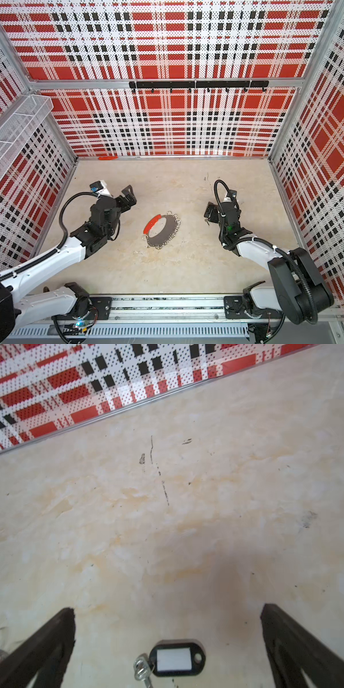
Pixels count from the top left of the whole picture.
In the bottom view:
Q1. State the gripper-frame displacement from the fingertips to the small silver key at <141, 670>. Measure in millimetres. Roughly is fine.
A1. 23 mm left / 105 mm down / 31 mm forward

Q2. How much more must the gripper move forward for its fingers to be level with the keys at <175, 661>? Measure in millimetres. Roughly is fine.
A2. 32 mm

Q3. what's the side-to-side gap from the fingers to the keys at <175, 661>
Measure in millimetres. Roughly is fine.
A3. 8 mm right

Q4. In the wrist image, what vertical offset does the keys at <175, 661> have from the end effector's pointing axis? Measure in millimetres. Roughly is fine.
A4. 93 mm down

